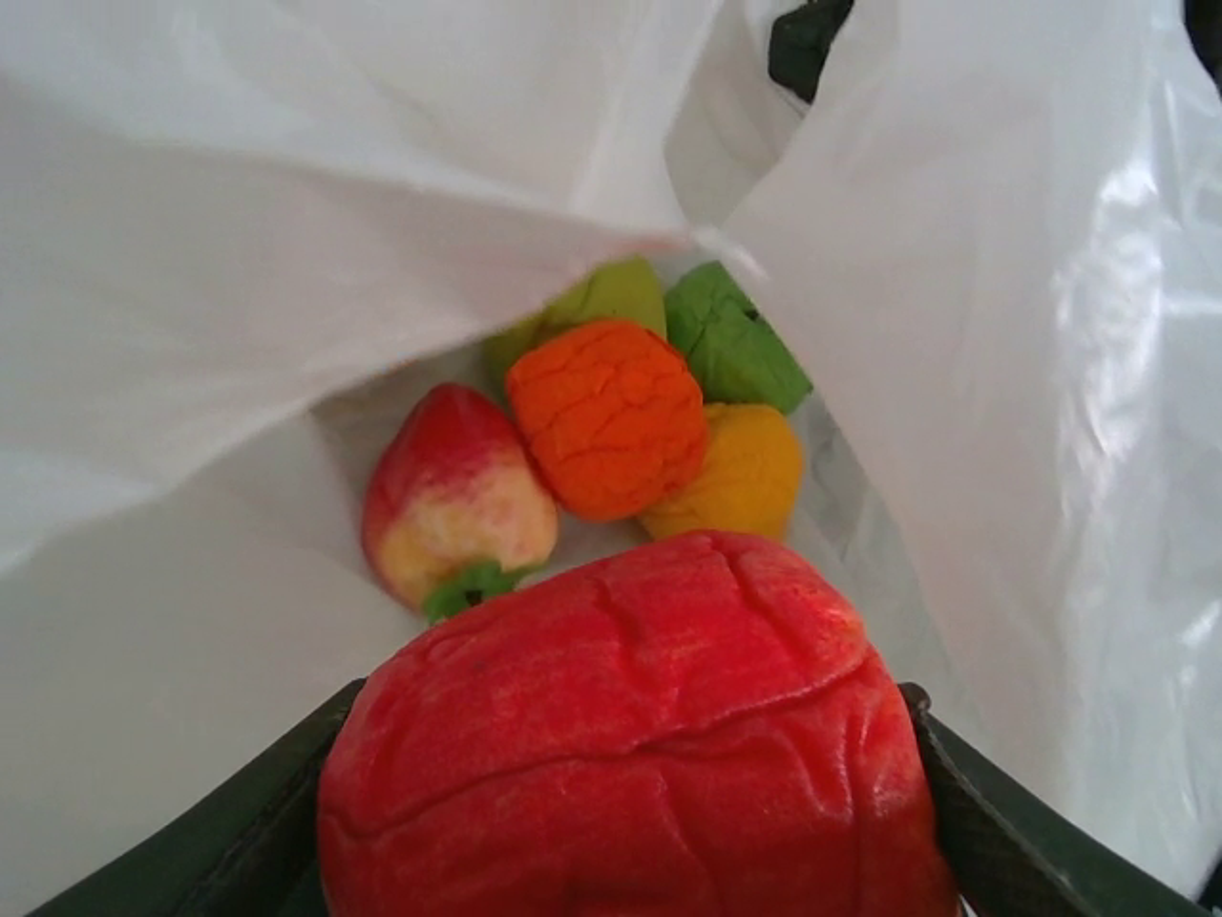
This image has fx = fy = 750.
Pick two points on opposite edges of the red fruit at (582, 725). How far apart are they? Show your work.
Actual span ≈ 5.5 cm
Edges: (344, 725), (909, 725)
Span in pixels = 909 - 344 = 565 px
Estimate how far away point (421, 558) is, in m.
0.213
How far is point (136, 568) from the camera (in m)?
0.209
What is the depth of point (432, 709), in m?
0.069
